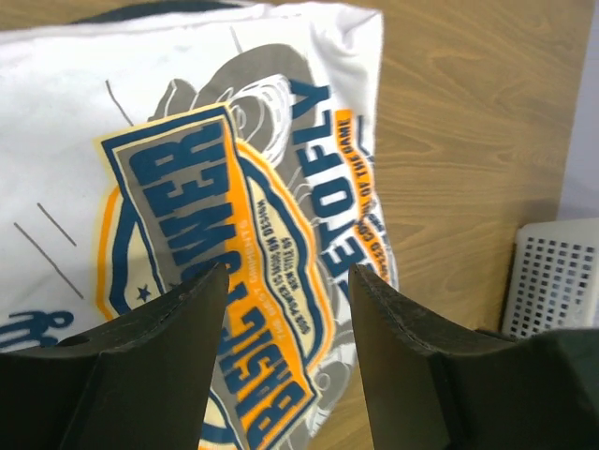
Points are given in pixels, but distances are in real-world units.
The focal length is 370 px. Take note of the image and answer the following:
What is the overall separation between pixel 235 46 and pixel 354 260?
0.140 metres

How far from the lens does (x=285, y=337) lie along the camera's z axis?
0.211 meters

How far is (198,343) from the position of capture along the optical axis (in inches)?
4.29

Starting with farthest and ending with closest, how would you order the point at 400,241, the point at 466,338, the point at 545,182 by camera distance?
the point at 545,182
the point at 400,241
the point at 466,338

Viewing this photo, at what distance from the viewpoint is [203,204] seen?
168 mm

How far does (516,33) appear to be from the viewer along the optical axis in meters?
0.405

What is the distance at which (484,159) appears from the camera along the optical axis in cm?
40.3

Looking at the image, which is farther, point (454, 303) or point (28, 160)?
point (454, 303)

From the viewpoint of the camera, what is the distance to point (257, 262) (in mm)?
193

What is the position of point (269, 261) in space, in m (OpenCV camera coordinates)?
(-0.018, 0.017, 0.197)

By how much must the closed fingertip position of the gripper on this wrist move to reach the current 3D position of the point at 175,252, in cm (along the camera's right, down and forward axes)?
(-5.1, -0.6, 1.5)

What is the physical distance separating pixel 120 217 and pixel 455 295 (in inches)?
14.47

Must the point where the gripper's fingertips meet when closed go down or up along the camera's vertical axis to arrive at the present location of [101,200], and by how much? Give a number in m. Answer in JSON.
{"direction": "up", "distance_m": 0.028}

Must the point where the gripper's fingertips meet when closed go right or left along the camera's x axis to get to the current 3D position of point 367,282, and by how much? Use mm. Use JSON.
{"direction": "right", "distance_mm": 27}

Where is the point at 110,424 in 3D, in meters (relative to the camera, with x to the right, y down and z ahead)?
(-0.034, 0.034, 0.064)

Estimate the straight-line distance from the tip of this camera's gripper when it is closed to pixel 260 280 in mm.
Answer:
51

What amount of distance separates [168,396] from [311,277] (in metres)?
0.140

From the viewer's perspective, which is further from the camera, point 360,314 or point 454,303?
point 454,303

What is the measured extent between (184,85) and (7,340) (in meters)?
0.121

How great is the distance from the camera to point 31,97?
0.419ft

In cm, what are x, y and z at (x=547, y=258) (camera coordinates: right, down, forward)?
(31.3, 3.6, 46.2)

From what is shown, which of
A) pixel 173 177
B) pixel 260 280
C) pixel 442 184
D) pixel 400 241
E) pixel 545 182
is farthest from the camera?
pixel 545 182

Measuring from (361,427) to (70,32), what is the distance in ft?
1.140

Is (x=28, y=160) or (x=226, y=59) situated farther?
(x=226, y=59)

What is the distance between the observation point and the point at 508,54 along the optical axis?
1.317 ft

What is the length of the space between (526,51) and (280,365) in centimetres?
46.0

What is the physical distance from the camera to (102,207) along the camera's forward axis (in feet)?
0.474
